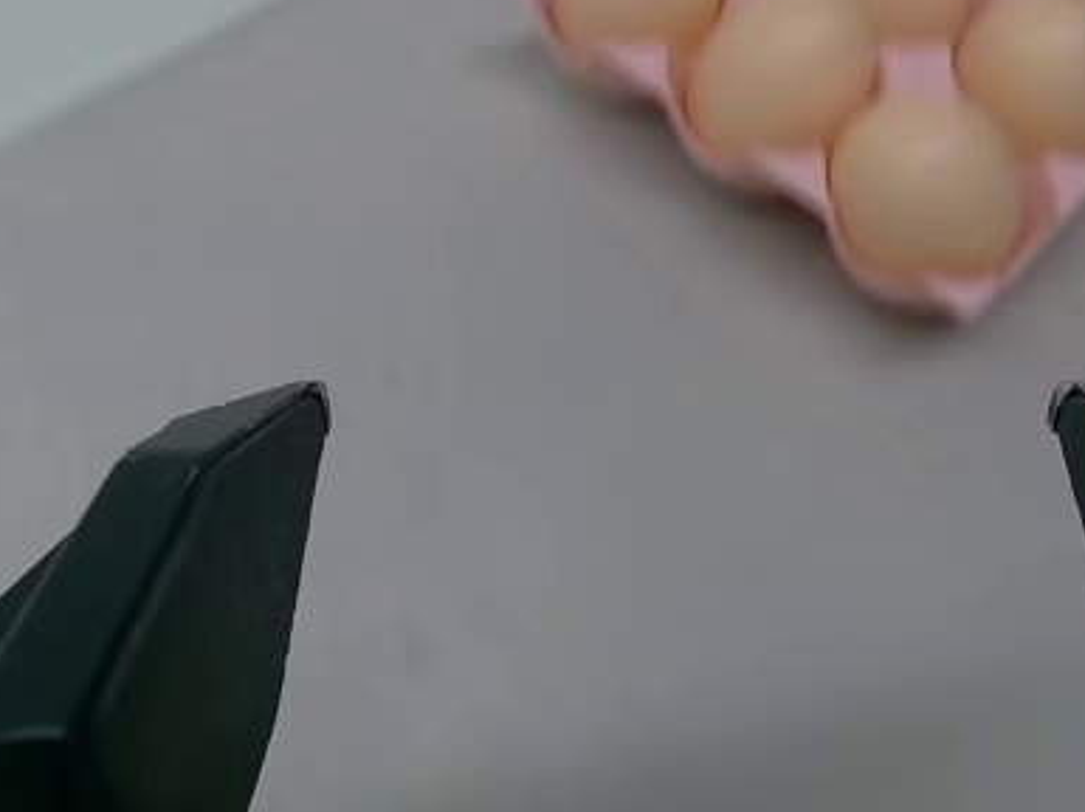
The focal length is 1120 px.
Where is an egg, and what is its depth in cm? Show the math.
Position in the image: (784, 71)
Endpoints: (688, 76), (878, 56)
Size in the image = sqrt((878 - 688)^2 + (76 - 56)^2) = 191 px
Real size ≈ 4.1 cm
Depth = focal length * real size / size in the image = 1120 * 4.1 / 191 = 24.0 cm
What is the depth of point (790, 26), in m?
0.23
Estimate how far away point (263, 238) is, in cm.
24.2
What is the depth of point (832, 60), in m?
0.23
